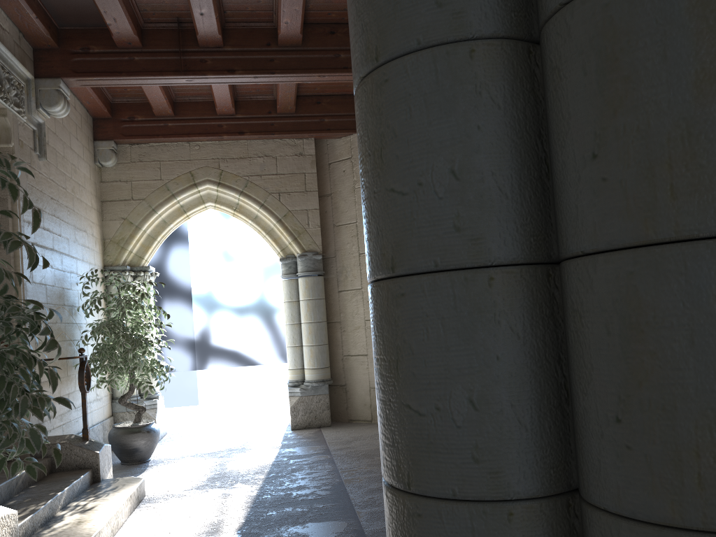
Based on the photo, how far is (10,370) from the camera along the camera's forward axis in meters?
1.87

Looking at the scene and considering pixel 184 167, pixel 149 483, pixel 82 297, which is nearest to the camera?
pixel 149 483

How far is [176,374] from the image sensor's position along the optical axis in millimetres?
11956

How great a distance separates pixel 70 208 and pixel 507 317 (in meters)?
5.19

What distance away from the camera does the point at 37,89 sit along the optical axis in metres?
4.44

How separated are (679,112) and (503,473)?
0.36m

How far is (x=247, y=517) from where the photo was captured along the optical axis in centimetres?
337

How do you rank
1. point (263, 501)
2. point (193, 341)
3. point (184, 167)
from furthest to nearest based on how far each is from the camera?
point (193, 341)
point (184, 167)
point (263, 501)

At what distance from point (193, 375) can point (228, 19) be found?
8.51 m

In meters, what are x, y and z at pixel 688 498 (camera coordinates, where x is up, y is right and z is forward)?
(-0.16, 0.26, 0.50)

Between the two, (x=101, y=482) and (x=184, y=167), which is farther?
(x=184, y=167)

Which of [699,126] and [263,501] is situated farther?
[263,501]

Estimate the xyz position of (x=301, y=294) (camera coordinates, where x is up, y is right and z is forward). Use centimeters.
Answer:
(3, -57, 628)

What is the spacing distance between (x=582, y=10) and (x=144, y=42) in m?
4.69

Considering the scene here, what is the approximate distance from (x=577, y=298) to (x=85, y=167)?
5805 millimetres

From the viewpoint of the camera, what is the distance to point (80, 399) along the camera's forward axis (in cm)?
500

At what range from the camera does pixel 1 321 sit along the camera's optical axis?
1.88m

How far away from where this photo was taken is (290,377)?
21.0ft

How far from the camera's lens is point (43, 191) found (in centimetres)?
448

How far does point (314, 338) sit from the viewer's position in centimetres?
622

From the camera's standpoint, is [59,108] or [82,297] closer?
[59,108]

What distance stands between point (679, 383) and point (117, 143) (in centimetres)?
634

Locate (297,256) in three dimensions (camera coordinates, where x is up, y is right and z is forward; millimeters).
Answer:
(413, -618, 6328)
